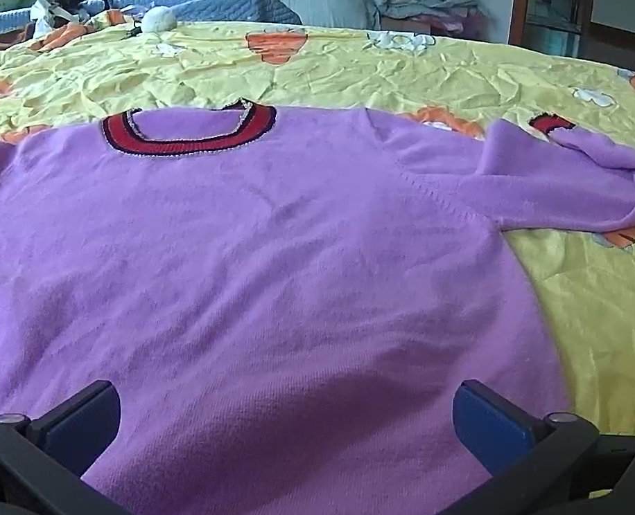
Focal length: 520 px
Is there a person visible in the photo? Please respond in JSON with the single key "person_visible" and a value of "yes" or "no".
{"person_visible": "no"}
If I'm looking through this camera, how far away is the red collar at column 190, row 146? Measure in inches.
Around 17.5 inches
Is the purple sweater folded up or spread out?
Spread out
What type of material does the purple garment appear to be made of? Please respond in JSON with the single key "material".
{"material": "knitted fabric"}
How far does the camera sit from the point at column 425, row 394? Measure in inches.
Around 9.7 inches
